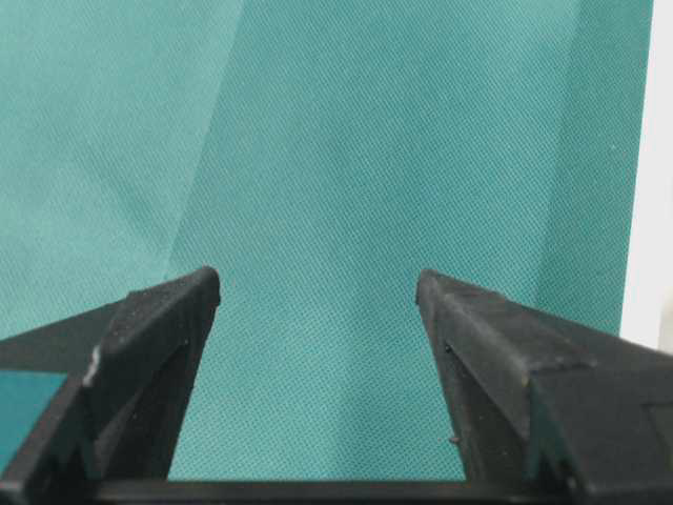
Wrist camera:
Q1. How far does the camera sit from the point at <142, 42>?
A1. Somewhere near 25 centimetres.

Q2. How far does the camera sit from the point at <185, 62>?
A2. Somewhere near 25 centimetres.

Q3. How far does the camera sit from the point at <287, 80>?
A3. Somewhere near 25 centimetres.

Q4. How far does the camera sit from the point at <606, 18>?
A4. Somewhere near 26 centimetres.

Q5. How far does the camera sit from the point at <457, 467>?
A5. Somewhere near 22 centimetres.

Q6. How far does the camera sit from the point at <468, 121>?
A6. Somewhere near 25 centimetres.

